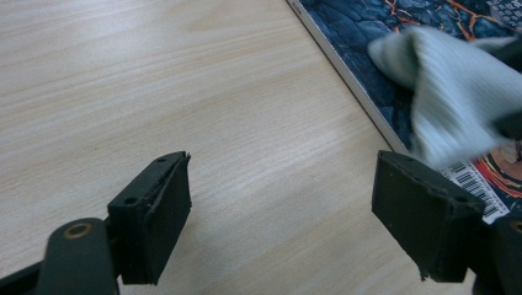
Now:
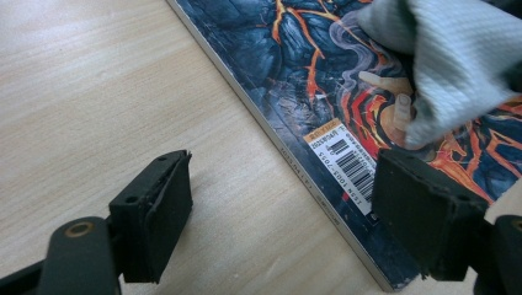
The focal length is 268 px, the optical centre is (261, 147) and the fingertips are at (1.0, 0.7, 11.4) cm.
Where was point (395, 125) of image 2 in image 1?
[503, 157]
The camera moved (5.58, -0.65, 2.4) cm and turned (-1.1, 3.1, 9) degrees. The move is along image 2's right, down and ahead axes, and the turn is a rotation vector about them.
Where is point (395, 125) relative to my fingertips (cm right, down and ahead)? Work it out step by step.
In image 1: (503, 157)
Lens distortion: small
With the camera's turn undone = (503, 157) rotated by (1.1, -3.1, -9) degrees = (476, 116)
Disparity in x = 476 - 395 = 81 px
Pixels from centre = 476 - 261 = 215 px
Depth = (focal length · move right - pixels from centre · move ahead) / disparity = (268 · 5.58 - 215 · 2.4) / 81 = (1495.44 - 516) / 81 = 979.44 / 81 = 12.1 cm
Right of the camera = (x - centre x) · depth / focal length = (395 - 261) · 12.1 / 268 = 6.0 cm
Down from the camera = (y - centre y) · depth / focal length = (125 - 147) · 12.1 / 268 = -1.0 cm
Offset = (right, down, depth) - fingertips = (6.0, -1.0, 12.1) - (1.0, 0.7, 11.4) = (5.0, -1.7, 0.7) cm
Between the fingers? no
